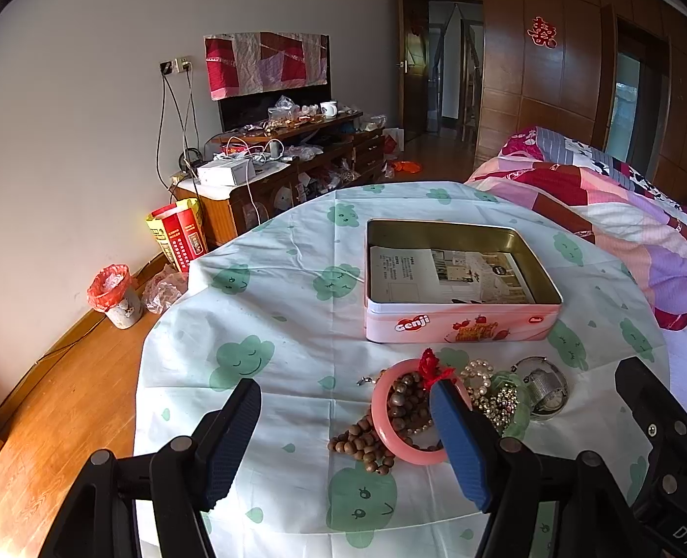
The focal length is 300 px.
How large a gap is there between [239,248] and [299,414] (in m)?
0.25

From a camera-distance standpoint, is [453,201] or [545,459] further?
[453,201]

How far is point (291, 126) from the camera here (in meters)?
1.35

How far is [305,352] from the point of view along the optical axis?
25.0 cm

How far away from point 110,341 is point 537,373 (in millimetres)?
1497

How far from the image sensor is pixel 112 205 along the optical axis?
105.6 cm

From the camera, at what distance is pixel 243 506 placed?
0.14 meters

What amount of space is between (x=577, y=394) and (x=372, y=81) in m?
2.85

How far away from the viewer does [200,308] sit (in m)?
0.28

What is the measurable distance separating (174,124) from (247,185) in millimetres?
567

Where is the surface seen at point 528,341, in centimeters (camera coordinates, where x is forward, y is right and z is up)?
(25.6, 18.5, -5.9)

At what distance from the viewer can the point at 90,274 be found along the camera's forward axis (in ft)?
3.43

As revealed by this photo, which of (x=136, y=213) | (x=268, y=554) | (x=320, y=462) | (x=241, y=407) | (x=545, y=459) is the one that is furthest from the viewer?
(x=136, y=213)

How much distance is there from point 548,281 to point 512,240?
0.322ft

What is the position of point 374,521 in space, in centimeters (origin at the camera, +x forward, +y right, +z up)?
(13.7, 1.9, -14.4)

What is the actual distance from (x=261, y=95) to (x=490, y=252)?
1.54 metres

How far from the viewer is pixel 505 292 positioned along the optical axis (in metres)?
0.31

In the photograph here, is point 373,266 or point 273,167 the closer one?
point 373,266

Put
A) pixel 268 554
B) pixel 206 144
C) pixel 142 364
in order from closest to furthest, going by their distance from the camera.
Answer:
pixel 268 554, pixel 142 364, pixel 206 144

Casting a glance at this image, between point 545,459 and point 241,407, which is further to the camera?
point 241,407

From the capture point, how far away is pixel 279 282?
0.33 meters

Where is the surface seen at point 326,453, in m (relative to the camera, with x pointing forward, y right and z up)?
(0.178, -0.012, -0.116)

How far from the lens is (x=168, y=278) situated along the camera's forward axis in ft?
3.81
